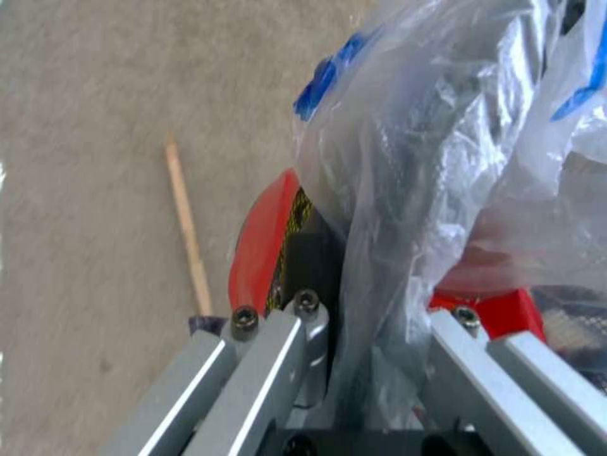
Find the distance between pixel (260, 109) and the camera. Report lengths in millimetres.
478 millimetres.

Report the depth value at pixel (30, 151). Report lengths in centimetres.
Looks like 37.6 centimetres.

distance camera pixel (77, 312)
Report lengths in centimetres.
Somewhere near 38.7 centimetres.

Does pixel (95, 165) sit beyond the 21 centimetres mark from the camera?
yes

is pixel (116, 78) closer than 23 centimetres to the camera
no

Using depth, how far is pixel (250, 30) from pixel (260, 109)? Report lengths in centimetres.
It's about 9.4 centimetres.

